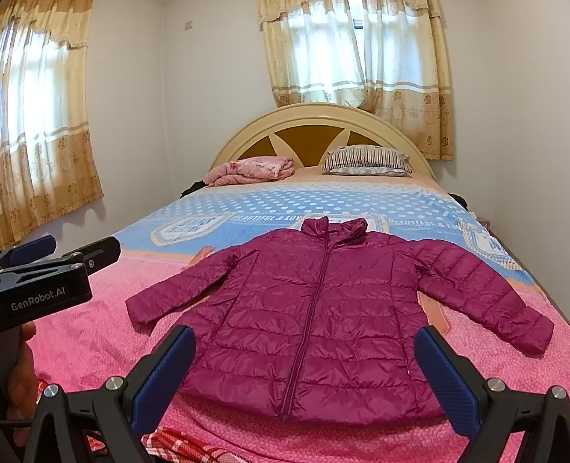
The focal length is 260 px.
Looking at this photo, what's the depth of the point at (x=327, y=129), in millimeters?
1890 millimeters

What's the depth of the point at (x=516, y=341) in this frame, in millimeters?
273 millimeters

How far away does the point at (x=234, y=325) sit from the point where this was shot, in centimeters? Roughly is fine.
42 centimeters

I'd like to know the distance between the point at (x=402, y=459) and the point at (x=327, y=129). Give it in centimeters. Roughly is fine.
200 centimeters

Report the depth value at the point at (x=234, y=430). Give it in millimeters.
269 millimeters

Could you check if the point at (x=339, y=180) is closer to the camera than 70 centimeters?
no

